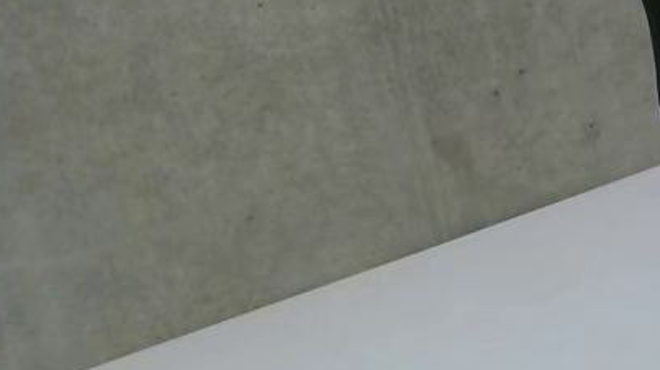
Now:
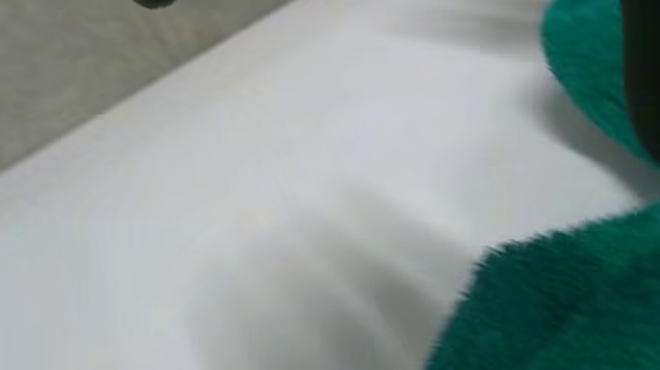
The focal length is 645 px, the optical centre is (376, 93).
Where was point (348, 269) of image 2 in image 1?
out of view
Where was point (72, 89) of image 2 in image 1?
[353, 243]
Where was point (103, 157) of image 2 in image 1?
[387, 329]
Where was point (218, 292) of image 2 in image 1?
out of view
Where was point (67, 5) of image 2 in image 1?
[370, 172]
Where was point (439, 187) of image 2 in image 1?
out of view
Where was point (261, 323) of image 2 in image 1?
out of view
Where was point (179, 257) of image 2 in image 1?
out of view
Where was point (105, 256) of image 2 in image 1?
out of view
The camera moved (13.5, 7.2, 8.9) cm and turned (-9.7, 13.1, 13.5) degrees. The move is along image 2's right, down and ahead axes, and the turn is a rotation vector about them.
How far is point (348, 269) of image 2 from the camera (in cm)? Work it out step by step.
In image 1: out of view, so can't triangulate
Depth by eye ≈ 27.8 cm
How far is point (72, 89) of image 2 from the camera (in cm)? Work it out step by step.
In image 1: (353, 243)
Lens distortion: small
Without the rotation = (353, 243) rotated by (9.7, -13.1, -13.5) degrees = (229, 153)
Parallax in x = 229 - 72 = 157 px
Pixels from centre = 229 - 376 = -147 px
Depth = (focal length * move right - pixels from centre * move ahead) / parallax = (645 * 13.5 - (-147) * 8.9) / 157 = (8707.5 - (-1308.3)) / 157 = 10015.8 / 157 = 63.8 cm
